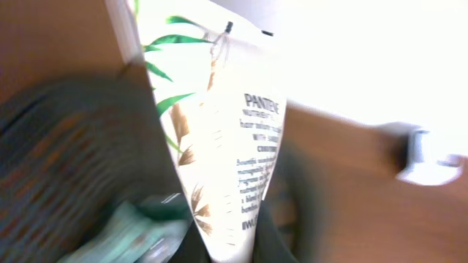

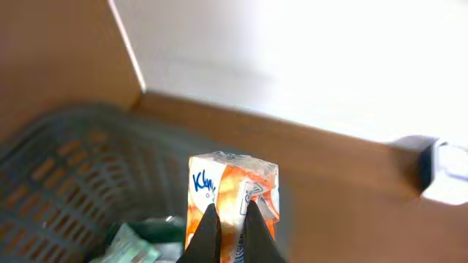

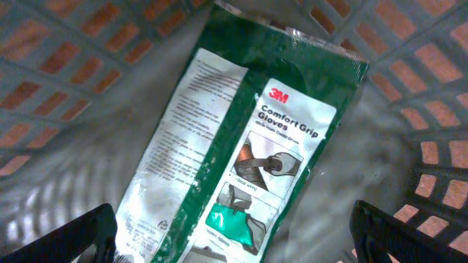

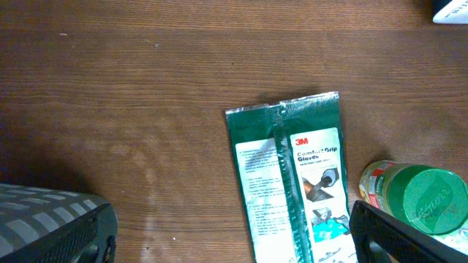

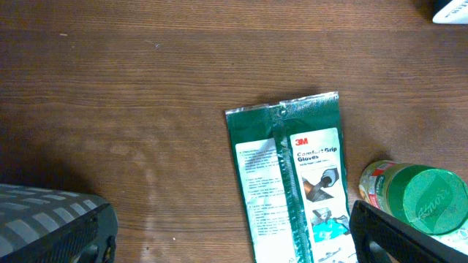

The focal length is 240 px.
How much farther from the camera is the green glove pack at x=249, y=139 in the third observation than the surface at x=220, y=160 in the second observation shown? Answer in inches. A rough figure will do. 4in
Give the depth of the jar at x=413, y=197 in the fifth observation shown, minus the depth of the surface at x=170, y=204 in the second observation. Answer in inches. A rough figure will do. -8in
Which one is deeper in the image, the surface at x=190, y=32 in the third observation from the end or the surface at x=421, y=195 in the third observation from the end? the surface at x=190, y=32 in the third observation from the end
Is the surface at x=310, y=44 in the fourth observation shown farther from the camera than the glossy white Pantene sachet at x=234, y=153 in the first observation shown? yes
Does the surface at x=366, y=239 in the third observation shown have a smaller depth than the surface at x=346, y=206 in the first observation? yes
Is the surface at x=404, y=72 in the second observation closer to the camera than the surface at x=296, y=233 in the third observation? no
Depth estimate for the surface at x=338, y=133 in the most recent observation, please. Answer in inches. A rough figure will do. 12in
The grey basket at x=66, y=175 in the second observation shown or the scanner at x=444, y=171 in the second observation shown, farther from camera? the scanner
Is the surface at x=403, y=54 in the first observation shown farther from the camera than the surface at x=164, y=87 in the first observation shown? yes
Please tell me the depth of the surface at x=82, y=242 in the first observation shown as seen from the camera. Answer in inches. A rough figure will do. 14in
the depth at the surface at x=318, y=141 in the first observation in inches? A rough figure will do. 24in
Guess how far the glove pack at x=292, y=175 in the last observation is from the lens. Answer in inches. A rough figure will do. 12in
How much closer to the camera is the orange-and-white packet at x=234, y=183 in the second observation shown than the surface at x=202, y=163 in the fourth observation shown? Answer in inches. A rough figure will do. 9in
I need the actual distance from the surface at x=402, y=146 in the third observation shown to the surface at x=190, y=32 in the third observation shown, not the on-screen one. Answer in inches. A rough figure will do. 8in
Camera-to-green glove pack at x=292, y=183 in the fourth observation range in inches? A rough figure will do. 12in
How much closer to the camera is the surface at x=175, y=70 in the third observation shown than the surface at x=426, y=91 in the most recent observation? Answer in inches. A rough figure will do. 4in
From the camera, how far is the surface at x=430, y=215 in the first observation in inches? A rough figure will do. 22in
